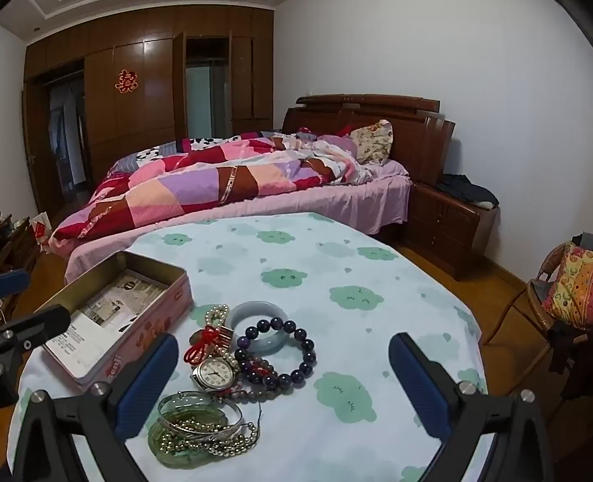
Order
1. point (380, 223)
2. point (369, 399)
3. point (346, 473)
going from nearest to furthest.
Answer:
1. point (346, 473)
2. point (369, 399)
3. point (380, 223)

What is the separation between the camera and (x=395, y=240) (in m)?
1.68

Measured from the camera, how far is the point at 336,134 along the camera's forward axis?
2.13 m

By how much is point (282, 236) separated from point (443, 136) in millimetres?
1525

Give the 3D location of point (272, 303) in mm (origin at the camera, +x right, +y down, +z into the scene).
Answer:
(-30, 79, 315)

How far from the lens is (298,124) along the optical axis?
2634 millimetres

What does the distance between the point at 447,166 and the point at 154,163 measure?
1891 mm

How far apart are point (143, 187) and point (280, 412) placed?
1.02m

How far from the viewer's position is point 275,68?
307.5 cm

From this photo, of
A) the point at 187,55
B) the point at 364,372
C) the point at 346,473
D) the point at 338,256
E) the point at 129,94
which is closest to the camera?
the point at 346,473

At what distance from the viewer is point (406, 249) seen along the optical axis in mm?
1618

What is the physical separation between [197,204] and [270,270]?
0.70 metres

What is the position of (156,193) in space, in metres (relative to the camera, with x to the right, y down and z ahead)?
(-0.550, -0.200, 0.882)

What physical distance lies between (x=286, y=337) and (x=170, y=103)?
3.40 m

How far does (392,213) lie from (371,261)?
122.2 centimetres

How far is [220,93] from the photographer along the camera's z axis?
10.384 ft

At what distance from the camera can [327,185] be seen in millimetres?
1321

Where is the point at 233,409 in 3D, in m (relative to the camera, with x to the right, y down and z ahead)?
(-0.054, 0.149, 0.183)

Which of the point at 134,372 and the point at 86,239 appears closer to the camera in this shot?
the point at 134,372

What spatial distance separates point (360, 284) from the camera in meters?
0.34

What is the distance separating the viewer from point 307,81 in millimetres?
2628

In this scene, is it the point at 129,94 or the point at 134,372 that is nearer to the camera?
the point at 134,372

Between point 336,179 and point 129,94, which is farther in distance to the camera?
point 129,94
